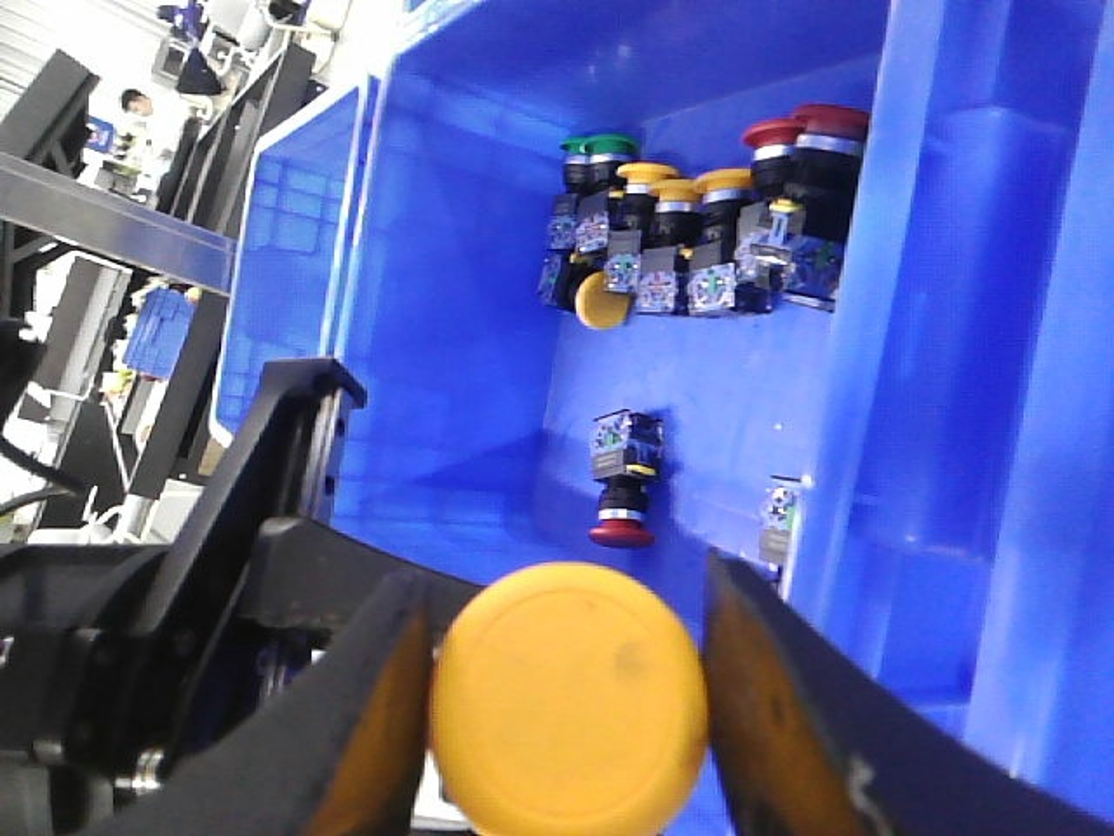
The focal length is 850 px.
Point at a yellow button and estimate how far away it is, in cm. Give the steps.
Pixel: (570, 704)
Endpoints: (432, 699), (705, 699)
Apparent size = 705 − 432 = 273 px
Actual size ≈ 3.3 cm
Depth = focal length × actual size ÷ apparent size = 850 × 3.3 ÷ 273 = 10.3 cm
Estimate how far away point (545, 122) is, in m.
0.556
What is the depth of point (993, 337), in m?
0.197
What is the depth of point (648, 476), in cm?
46.5
